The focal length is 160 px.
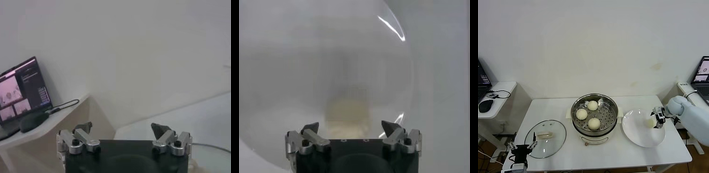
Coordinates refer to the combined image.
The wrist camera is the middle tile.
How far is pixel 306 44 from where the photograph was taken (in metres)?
0.248

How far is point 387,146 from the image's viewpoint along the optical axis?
0.150 m

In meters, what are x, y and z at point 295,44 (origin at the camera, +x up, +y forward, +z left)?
(0.068, 0.241, 0.095)

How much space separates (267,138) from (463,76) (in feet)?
1.407

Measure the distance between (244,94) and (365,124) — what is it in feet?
0.658

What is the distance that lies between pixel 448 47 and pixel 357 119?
0.265m

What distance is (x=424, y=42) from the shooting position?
0.337m

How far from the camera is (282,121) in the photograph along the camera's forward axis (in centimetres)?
23.4

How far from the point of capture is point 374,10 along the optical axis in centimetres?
27.4

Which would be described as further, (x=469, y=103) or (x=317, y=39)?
(x=469, y=103)

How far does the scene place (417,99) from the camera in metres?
0.328

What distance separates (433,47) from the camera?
13.61 inches

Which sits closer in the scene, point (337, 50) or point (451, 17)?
point (337, 50)

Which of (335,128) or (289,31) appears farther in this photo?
(335,128)

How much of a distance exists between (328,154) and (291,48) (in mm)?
175

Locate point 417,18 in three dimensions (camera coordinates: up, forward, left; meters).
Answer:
(0.142, 0.331, -0.130)

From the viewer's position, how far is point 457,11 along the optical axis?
1.211ft
